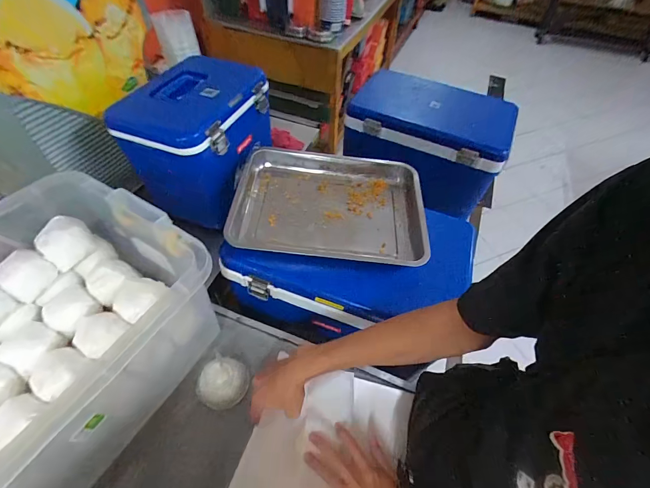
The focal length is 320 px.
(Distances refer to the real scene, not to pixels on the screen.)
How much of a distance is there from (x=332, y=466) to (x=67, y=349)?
445 millimetres

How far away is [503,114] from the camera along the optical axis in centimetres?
103.6

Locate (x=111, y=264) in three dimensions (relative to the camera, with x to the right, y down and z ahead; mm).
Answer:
(-377, 36, 562)

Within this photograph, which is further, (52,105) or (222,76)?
(222,76)

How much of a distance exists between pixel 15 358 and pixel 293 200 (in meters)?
0.536

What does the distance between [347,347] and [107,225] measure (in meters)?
0.510

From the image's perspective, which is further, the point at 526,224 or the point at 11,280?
the point at 526,224

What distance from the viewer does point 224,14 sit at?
5.741 feet

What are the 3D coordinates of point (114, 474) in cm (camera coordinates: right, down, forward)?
(-32.0, 35.1, 48.6)

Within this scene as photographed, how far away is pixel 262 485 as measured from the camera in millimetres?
499

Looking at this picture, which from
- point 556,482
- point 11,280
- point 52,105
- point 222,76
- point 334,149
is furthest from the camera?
point 334,149

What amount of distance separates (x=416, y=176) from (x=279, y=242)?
35.7 centimetres

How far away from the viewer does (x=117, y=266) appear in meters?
0.566

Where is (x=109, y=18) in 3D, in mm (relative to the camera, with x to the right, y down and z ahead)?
(-439, -457, 649)

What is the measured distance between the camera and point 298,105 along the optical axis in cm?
178.8

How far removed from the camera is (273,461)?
518mm

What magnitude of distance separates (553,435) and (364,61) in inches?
100.33

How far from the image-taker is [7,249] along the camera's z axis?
703mm

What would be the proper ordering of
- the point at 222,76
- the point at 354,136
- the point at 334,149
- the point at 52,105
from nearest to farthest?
the point at 52,105 < the point at 222,76 < the point at 354,136 < the point at 334,149

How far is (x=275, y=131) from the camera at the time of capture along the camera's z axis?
3.235 ft

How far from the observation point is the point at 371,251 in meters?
0.650

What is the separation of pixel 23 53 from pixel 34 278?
1.253 feet

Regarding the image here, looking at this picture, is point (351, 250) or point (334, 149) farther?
point (334, 149)
